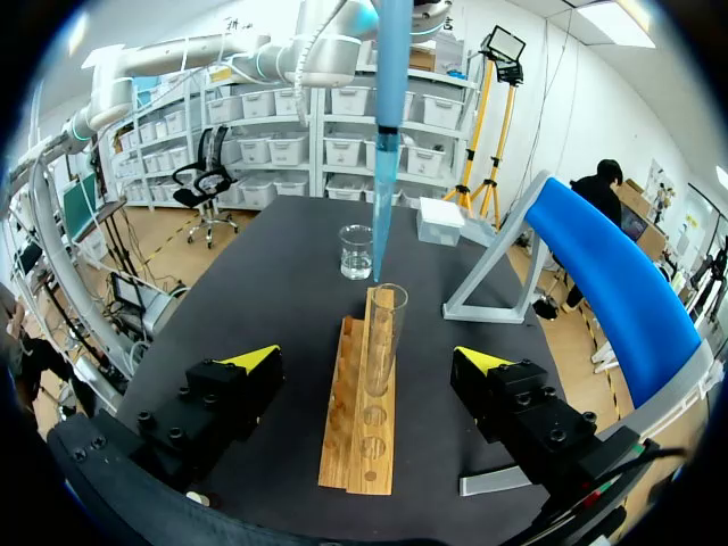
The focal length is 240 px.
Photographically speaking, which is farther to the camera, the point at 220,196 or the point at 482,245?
the point at 220,196

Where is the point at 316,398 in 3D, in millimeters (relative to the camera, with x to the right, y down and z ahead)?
(-66, 167, 264)

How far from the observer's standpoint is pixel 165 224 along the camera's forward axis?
1.958 m

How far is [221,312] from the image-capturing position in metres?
0.349

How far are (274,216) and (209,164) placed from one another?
1.614m

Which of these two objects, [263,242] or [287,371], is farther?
[263,242]

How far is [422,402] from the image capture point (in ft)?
0.883

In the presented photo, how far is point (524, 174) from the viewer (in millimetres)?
1959

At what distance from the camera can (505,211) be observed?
7.454ft

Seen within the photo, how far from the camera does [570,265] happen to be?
0.554 ft

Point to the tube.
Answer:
(383, 339)

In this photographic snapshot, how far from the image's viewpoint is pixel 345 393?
263 millimetres

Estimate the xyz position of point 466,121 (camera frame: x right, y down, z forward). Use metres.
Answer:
(0.804, -1.186, 1.595)

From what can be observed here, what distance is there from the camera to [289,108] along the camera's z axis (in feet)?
4.957

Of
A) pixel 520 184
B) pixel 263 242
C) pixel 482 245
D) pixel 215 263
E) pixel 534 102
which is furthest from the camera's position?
pixel 520 184

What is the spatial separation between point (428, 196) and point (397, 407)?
6.869 ft

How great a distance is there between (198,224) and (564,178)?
13.032ft

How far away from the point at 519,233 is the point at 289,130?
2286mm
